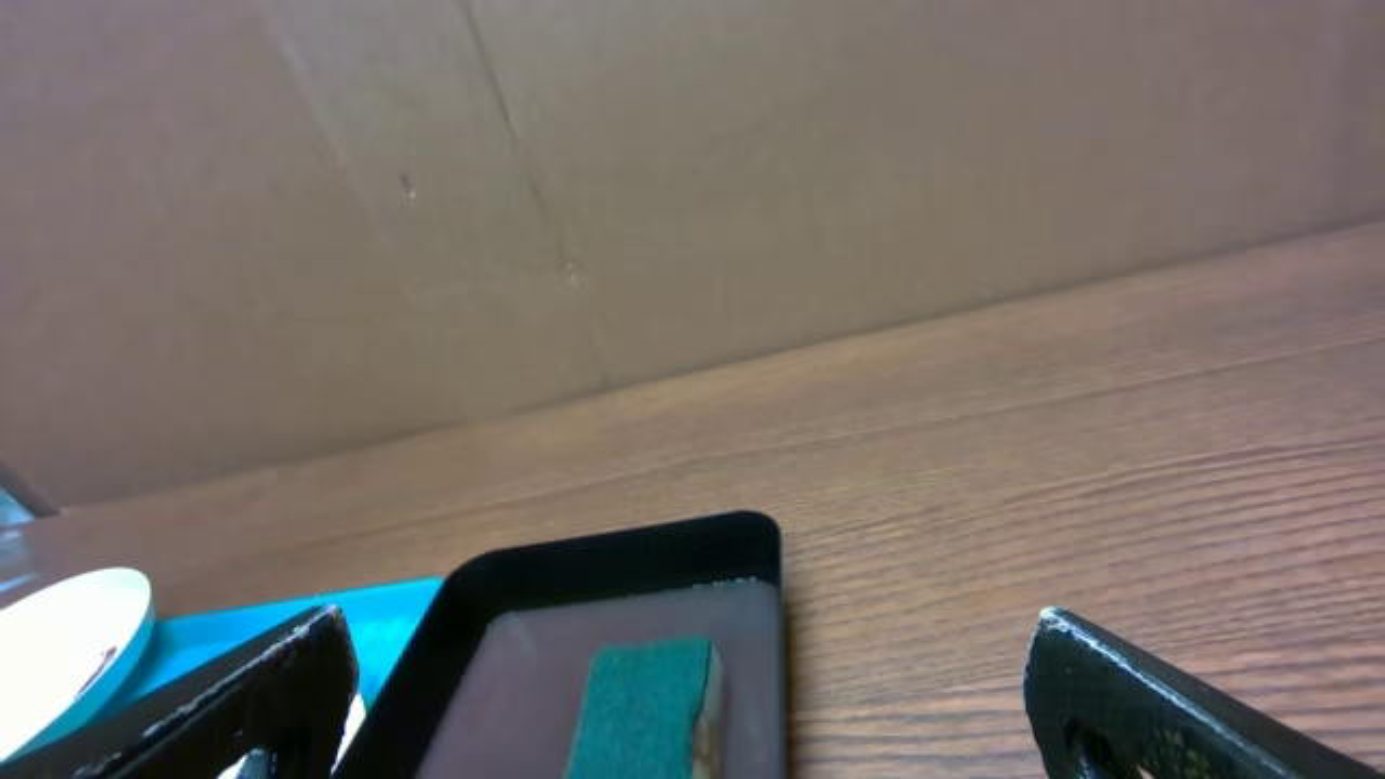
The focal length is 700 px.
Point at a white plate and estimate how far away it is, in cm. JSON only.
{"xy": [74, 630], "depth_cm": 48.8}
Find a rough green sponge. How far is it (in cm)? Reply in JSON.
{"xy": [652, 704], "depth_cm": 28.2}
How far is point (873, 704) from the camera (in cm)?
28.7
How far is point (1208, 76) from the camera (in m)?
0.504
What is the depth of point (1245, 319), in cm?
46.2
